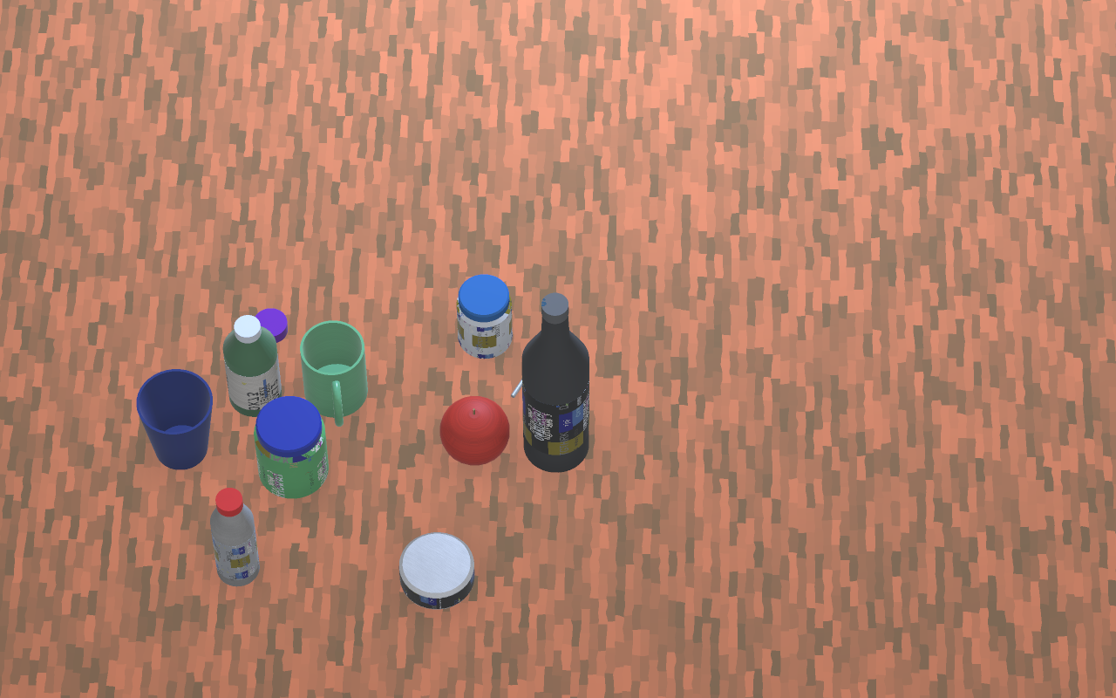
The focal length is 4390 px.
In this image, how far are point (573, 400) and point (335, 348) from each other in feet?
1.08

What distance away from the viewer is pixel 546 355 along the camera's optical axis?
4878 millimetres

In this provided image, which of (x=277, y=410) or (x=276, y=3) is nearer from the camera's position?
(x=277, y=410)

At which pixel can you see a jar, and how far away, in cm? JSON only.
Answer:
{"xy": [290, 448], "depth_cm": 495.4}

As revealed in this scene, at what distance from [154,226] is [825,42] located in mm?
852

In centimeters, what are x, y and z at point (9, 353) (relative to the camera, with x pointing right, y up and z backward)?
(-64.4, -0.6, -514.7)

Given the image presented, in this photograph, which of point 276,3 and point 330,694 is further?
point 276,3

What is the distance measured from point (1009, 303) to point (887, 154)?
0.25 m

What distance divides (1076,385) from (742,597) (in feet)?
1.59

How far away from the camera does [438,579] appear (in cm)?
494.5

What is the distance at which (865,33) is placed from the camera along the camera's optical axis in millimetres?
5387

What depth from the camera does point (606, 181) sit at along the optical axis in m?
5.27

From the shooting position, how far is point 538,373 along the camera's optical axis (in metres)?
4.90

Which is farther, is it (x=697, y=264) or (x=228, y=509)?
(x=697, y=264)

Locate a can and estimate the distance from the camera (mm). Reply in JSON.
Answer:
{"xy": [437, 571], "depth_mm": 4951}

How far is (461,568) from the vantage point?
4952 millimetres

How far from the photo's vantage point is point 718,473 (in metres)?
5.06

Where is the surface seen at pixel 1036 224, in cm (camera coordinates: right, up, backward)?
(57.1, 14.8, -523.7)

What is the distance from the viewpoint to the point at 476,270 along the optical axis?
5207 mm
